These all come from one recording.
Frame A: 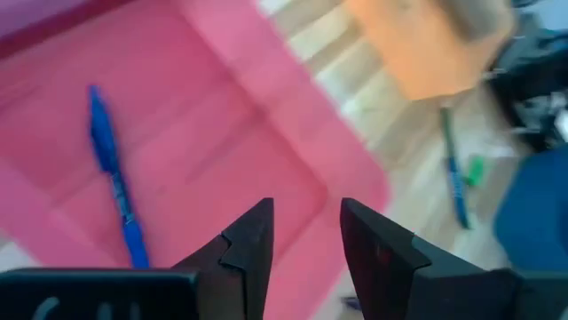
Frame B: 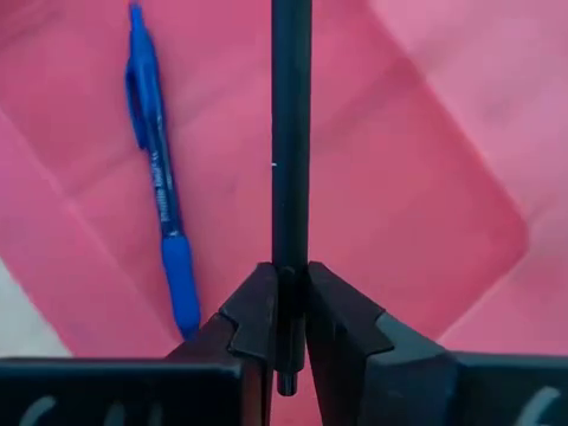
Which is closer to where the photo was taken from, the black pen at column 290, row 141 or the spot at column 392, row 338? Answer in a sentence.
Comparing the black pen at column 290, row 141 with the spot at column 392, row 338, the nearer to the camera is the spot at column 392, row 338.
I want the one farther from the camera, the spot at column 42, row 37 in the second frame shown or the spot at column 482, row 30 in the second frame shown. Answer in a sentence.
Of the pair the spot at column 42, row 37 in the second frame shown and the spot at column 482, row 30 in the second frame shown, the one farther out is the spot at column 482, row 30 in the second frame shown.
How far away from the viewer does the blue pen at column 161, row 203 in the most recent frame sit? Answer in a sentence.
The camera sees the blue pen at column 161, row 203 in the most recent frame at a depth of 5.9 inches.
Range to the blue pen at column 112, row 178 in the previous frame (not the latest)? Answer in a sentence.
The z-distance from the camera to the blue pen at column 112, row 178 in the previous frame (not the latest) is 7.8 inches.
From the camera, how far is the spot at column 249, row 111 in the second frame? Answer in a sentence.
Judging by eye, the spot at column 249, row 111 in the second frame is 6.7 inches from the camera.
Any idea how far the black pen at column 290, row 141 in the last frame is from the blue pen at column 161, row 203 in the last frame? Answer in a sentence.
Measured in 3D, the distance from the black pen at column 290, row 141 in the last frame to the blue pen at column 161, row 203 in the last frame is 3.0 inches.
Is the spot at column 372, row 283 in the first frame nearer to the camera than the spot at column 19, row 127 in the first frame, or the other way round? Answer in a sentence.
For the spot at column 19, row 127 in the first frame versus the spot at column 372, row 283 in the first frame, closer to the camera is the spot at column 372, row 283 in the first frame.
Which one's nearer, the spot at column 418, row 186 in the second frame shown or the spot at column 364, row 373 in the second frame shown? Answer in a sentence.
When the spot at column 418, row 186 in the second frame shown and the spot at column 364, row 373 in the second frame shown are compared by distance to the camera, the closer is the spot at column 364, row 373 in the second frame shown.
